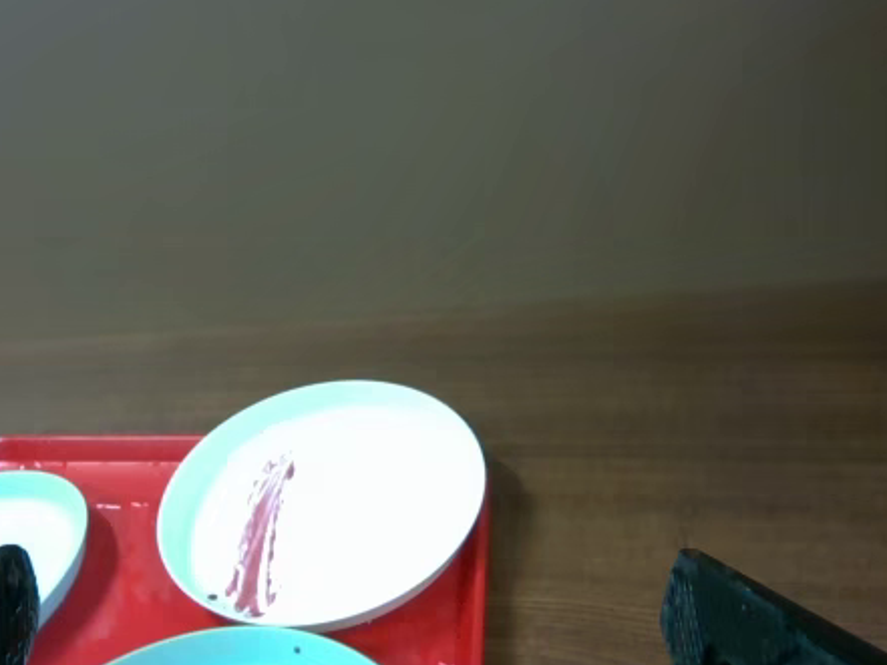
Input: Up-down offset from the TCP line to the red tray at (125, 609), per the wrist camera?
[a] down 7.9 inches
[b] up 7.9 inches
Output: a
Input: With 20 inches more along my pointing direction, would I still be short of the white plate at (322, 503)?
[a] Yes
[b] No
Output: b
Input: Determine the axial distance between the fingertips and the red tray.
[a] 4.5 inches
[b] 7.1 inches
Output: b
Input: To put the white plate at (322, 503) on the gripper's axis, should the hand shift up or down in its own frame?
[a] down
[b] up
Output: a
